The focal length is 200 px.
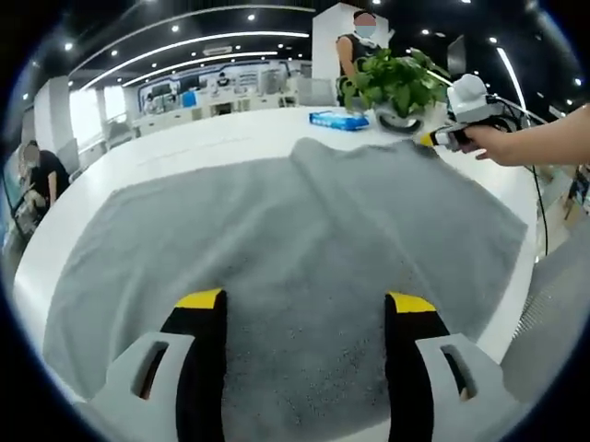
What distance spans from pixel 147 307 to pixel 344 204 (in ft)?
0.673

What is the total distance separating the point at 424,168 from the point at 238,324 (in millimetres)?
351

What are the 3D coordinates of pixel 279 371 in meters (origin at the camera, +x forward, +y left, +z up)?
(0.079, 0.012, -0.085)

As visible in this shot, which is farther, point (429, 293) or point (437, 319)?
point (429, 293)

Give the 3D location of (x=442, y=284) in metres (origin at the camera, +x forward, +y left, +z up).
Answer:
(0.118, -0.111, -0.057)

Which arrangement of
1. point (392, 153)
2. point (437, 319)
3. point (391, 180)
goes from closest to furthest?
point (437, 319) → point (391, 180) → point (392, 153)

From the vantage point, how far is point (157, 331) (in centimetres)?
8.7

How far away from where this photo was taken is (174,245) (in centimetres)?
15.5

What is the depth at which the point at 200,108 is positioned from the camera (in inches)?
89.37

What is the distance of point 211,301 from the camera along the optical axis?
9.2cm

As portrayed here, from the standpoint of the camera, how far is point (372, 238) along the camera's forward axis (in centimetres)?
16.4

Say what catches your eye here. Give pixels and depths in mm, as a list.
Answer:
- white round table (212, 138): 463 mm
- grey towel (305, 221): 179 mm
- plant (398, 83): 426 mm

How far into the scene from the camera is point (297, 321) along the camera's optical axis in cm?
10.5

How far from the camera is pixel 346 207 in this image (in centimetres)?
19.5

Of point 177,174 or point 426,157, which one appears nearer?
point 177,174

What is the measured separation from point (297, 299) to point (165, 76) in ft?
21.410

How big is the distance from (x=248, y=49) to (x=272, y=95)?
12.269ft

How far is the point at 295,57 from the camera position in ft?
14.488
